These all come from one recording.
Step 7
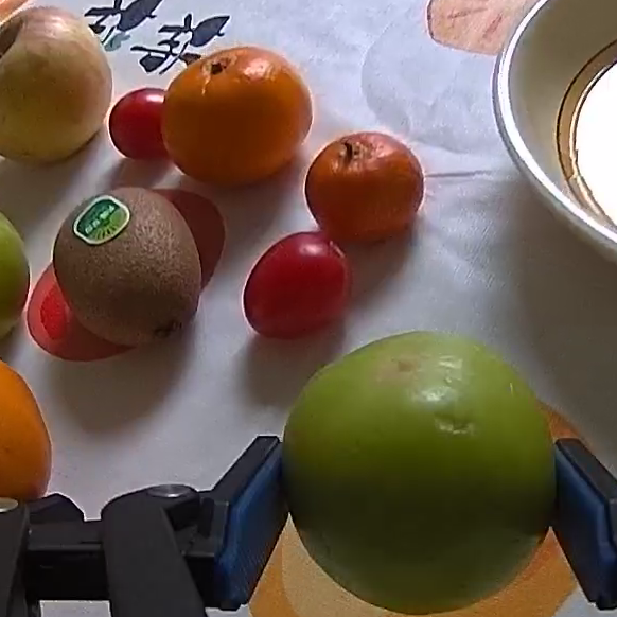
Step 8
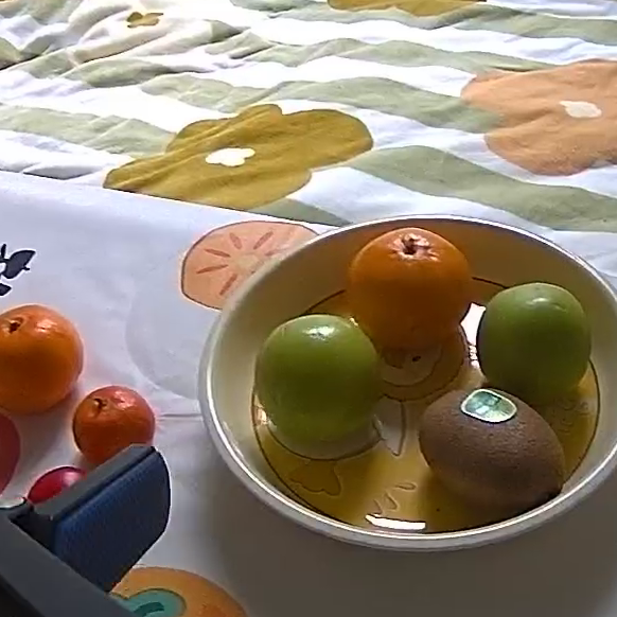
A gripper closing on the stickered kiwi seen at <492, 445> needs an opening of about 1.9 inches.
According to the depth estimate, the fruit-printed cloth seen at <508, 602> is 11.4 inches from the camera.
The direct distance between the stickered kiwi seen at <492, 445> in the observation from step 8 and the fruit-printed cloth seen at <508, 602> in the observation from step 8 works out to 2.5 inches.
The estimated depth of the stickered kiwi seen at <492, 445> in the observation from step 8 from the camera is 11.7 inches.
